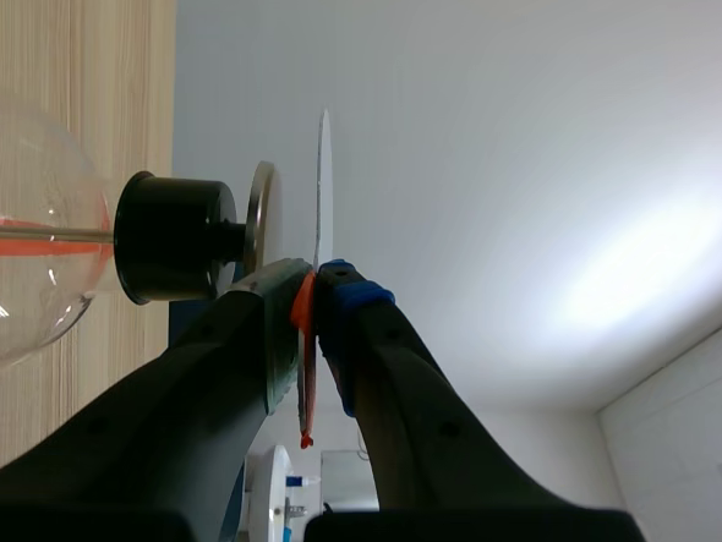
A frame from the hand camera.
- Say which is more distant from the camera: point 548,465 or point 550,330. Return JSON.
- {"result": "point 548,465"}
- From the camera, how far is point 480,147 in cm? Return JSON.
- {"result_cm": 118.7}
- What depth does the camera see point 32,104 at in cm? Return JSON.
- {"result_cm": 26.5}
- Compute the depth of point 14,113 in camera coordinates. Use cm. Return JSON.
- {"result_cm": 25.0}
